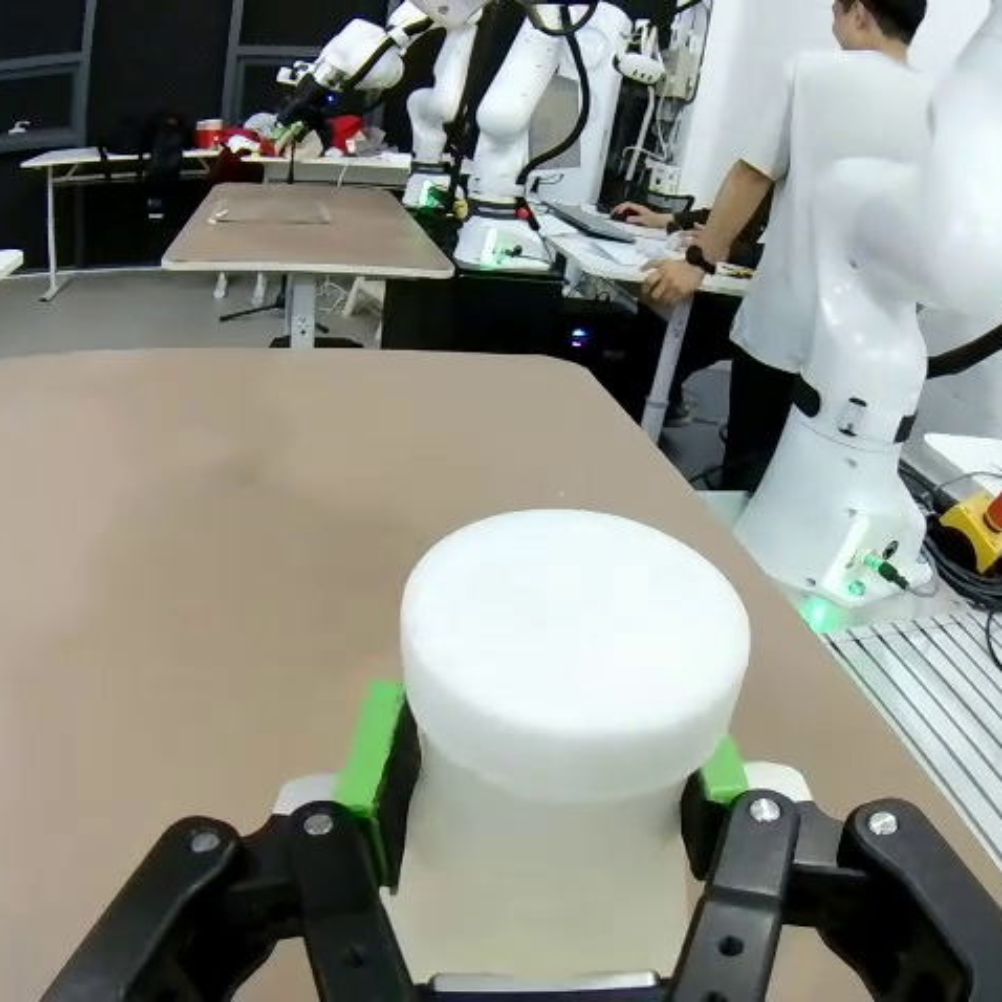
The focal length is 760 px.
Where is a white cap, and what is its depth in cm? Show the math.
Pixel: (577, 644)
Opposite edges: (400, 642), (743, 670)
Apparent size = sqrt((743 - 400)^2 + (670 - 642)^2) = 344 px
True size: about 4.9 cm
Depth = focal length * true size / apparent size = 760 * 4.9 / 344 = 10.8 cm
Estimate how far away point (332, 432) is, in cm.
52.8
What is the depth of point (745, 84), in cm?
373.2
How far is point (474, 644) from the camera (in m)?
0.104
